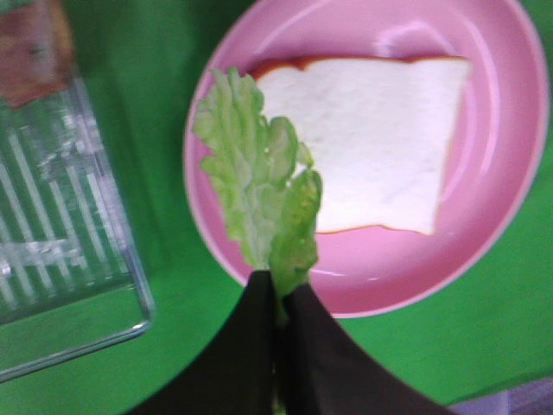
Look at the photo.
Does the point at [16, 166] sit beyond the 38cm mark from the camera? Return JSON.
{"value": false}
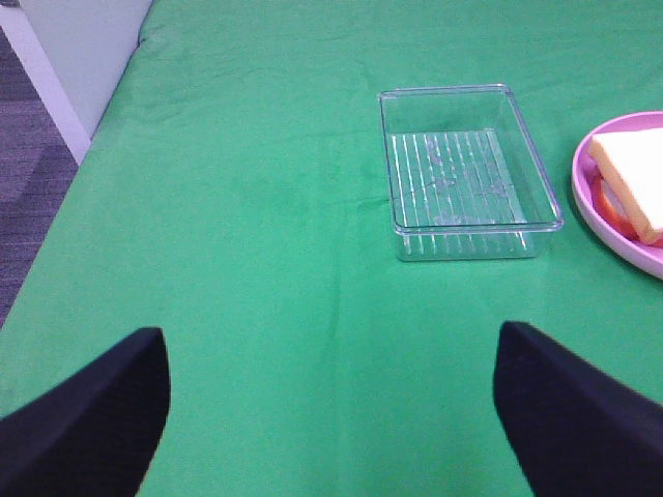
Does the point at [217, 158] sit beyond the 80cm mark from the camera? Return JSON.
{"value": false}
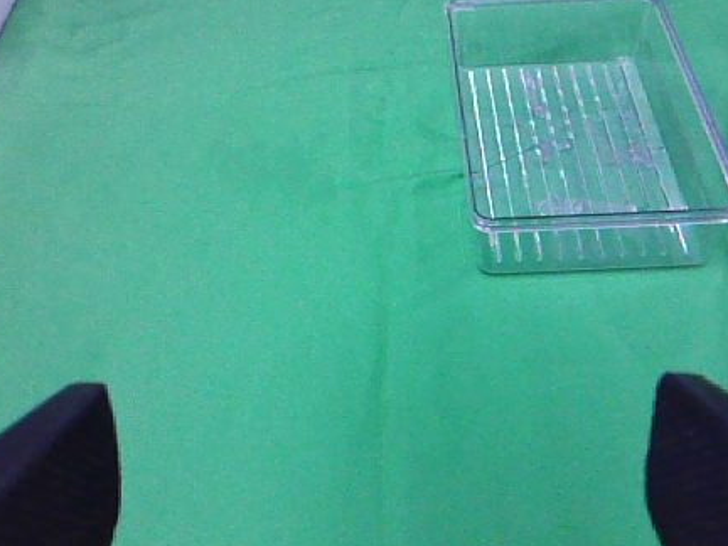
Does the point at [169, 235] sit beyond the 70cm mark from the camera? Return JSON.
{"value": false}
